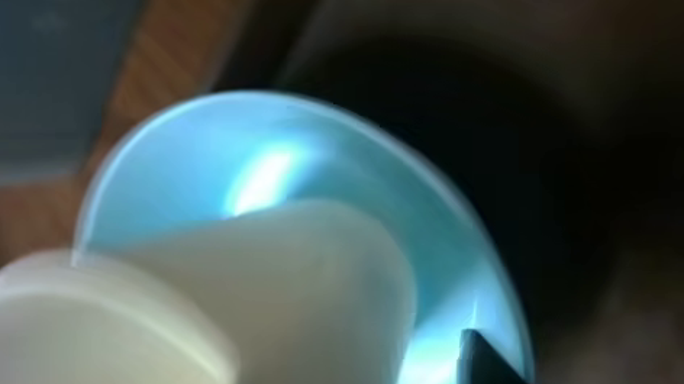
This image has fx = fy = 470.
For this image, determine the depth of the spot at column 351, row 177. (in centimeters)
13.2 cm
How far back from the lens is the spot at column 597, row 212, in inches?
4.5 in
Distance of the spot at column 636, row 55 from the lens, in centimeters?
10.3 cm
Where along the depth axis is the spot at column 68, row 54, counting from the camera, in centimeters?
15.8 cm
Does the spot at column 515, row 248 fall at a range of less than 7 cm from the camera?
no
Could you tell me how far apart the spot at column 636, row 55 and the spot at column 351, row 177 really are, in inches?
3.0 in
